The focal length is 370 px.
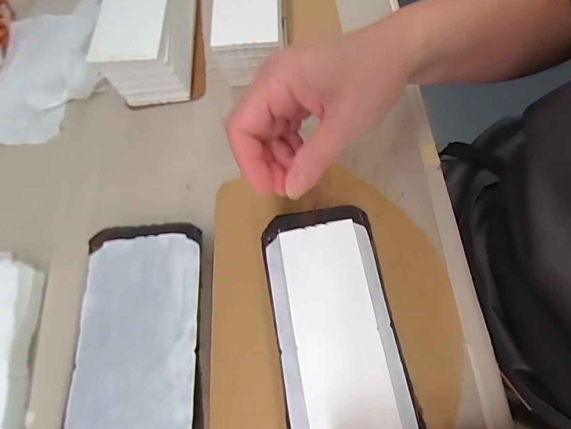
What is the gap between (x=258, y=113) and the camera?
0.683ft

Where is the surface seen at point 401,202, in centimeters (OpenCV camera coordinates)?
(8.9, -1.0, 27.0)

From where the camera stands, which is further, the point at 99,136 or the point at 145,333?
the point at 99,136

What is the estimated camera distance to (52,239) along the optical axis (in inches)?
12.38

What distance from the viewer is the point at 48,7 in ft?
1.31

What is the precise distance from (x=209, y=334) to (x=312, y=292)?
0.08 metres

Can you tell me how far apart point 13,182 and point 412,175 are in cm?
31.6

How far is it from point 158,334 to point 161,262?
0.146ft

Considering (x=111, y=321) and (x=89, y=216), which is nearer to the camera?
(x=111, y=321)

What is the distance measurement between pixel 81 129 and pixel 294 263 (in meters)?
0.23

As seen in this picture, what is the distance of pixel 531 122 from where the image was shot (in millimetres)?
229

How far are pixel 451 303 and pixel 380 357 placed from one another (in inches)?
2.55

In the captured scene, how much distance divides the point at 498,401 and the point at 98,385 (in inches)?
9.24

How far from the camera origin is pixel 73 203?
1.074 feet

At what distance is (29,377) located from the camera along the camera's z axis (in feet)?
0.91

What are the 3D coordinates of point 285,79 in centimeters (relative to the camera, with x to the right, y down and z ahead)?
(0.1, -7.4, 19.9)

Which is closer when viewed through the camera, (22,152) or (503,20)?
(503,20)

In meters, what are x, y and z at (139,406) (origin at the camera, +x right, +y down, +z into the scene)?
(-0.080, 0.108, 0.238)

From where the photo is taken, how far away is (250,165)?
22.0 centimetres

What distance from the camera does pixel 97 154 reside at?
1.116 feet

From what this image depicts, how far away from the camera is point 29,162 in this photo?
34.0 cm
